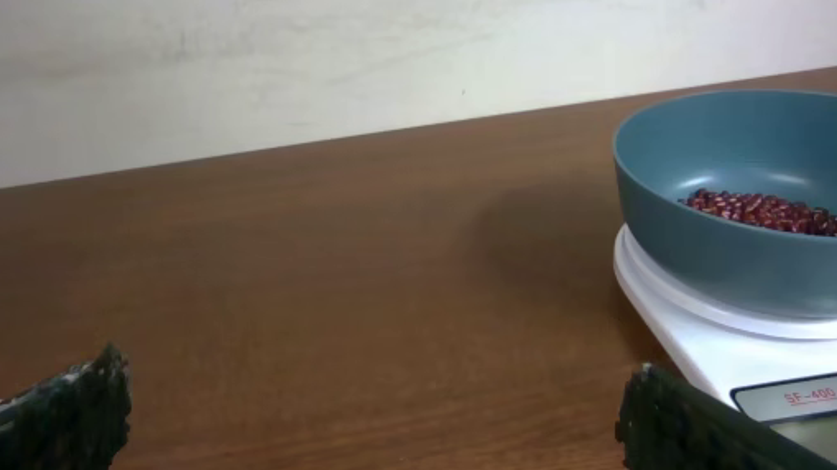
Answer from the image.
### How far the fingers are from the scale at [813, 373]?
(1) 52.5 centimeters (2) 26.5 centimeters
(2)

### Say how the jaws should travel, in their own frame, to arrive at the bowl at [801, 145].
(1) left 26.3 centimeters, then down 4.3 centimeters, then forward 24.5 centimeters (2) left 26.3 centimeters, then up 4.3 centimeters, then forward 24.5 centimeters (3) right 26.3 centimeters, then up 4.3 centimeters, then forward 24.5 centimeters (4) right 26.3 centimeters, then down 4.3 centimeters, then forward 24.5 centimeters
(4)

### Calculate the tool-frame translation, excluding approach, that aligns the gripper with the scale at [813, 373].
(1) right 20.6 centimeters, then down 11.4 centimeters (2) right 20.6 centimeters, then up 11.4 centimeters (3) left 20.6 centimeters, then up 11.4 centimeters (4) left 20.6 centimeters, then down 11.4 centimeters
(1)

